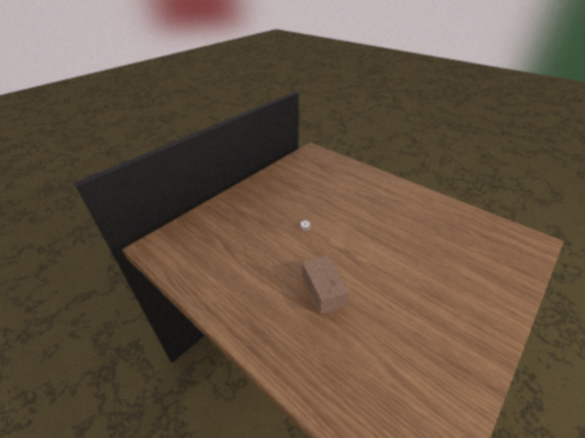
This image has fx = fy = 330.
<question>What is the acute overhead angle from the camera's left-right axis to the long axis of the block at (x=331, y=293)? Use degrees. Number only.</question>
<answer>71</answer>
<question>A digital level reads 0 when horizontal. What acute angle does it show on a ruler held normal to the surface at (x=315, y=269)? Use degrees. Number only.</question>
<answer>90</answer>
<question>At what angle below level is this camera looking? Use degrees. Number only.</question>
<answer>40</answer>
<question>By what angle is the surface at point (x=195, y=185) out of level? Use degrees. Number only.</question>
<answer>90</answer>
